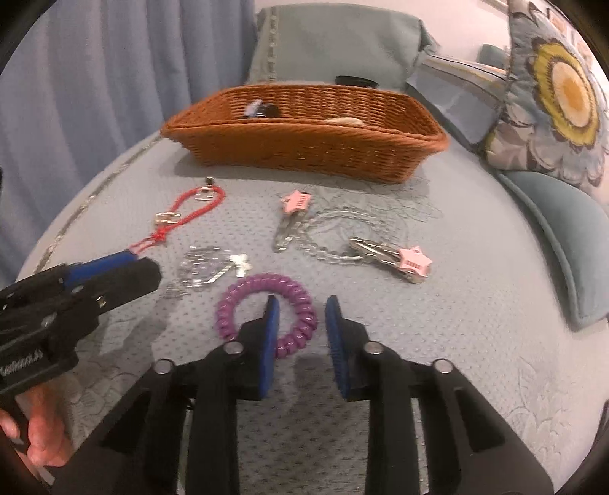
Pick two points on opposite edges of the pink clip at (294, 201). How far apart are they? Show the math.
True size: about 2.1 cm
Opposite edges: (284, 204), (311, 197)
Size in pixels = sqrt((311 - 284)^2 + (204 - 197)^2) = 28 px
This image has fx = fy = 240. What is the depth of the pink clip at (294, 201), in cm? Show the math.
Distance from the camera = focal length * true size / size in pixels = 240 * 2.1 / 28 = 18.0 cm
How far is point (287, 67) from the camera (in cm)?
85.7
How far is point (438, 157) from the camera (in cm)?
28.5
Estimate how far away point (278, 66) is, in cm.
85.6
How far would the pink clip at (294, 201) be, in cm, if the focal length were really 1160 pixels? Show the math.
Distance from the camera = focal length * true size / size in pixels = 1160 * 2.1 / 28 = 87.0 cm
